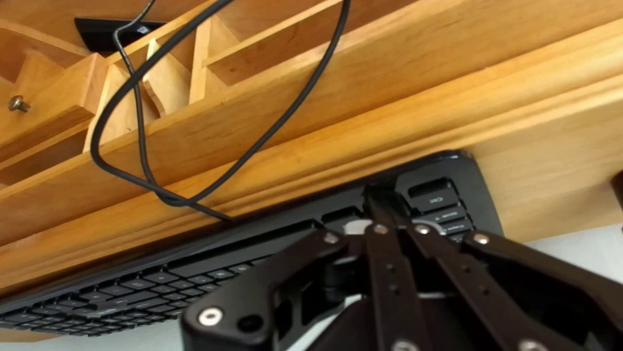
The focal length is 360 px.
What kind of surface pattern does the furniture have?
It has a smooth, light brown wood grain.

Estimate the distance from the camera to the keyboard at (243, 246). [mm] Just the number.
221

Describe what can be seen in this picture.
A black gripper reaches over a black keyboard beside a wooden desk with small compartments, a little drawer with a knob, and a dangling black cable.

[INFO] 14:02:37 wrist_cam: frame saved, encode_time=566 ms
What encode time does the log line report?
566 ms

